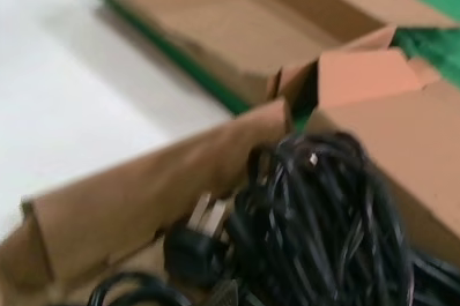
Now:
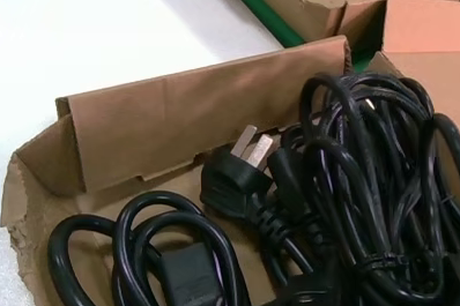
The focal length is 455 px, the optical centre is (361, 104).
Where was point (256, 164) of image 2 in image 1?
[213, 230]
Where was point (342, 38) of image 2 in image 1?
[281, 101]
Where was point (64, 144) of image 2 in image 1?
[31, 242]
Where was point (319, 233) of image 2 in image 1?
[276, 285]
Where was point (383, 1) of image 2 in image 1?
[314, 62]
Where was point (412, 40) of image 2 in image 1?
[346, 93]
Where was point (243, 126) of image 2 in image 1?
[197, 195]
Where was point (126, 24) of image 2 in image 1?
[77, 113]
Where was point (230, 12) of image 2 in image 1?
[176, 87]
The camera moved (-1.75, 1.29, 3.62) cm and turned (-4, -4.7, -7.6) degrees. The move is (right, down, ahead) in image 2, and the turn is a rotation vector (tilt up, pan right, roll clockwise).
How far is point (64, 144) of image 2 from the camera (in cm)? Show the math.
Match in image 1: (31, 242)
Lens distortion: too large to triangulate
Depth by eye ≈ 19.9 cm
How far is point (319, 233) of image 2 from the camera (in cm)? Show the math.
Match in image 1: (276, 285)
Lens distortion: small
Without the rotation = (276, 285) rotated by (4, 4.7, 7.6) degrees = (295, 237)
Shift in x = 295 - 319 = -24 px
Pixels from centre = 295 - 361 = -66 px
Depth = (focal length · move right - pixels from centre · move ahead) / shift = (455 · (-1.75) - (-66) · 3.62) / (-24) = (-796.25 - (-238.92)) / (-24) = -557.33 / (-24) = 23.2 cm
